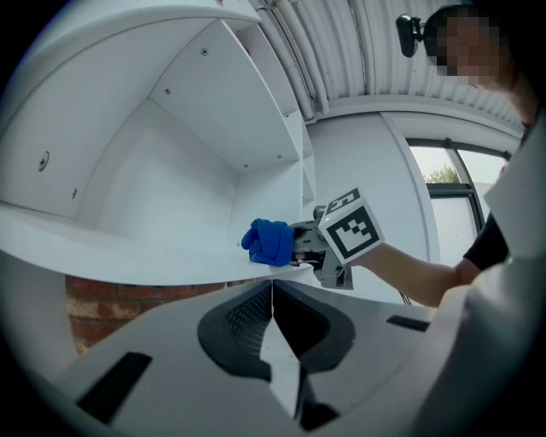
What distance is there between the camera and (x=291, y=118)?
1.560ft

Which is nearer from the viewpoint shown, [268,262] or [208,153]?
[268,262]

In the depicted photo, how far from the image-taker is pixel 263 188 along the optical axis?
40.9cm

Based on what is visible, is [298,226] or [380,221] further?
[380,221]

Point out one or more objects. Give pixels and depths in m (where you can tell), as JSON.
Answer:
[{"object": "shelf board", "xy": [102, 252]}, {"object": "bunched blue cloth", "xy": [268, 241], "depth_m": 0.191}, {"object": "brick strip", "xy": [93, 303]}]

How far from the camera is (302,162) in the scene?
40.2cm

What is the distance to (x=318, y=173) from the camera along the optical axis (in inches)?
42.00

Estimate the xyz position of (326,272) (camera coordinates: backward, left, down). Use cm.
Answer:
(-16.5, -7.5, 7.8)

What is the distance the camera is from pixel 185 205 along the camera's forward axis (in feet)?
0.958

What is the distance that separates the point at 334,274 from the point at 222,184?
1.307ft

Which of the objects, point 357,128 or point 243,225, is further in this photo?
point 357,128

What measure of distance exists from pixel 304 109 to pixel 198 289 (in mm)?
1446

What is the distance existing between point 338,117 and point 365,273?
1.581 meters

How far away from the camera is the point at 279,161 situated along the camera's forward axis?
0.397m

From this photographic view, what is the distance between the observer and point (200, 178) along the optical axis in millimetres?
333

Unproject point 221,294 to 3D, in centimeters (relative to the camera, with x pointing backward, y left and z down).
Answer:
(-7.8, 3.5, 5.3)

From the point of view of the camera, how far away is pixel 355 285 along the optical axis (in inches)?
25.58

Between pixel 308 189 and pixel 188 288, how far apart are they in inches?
22.87
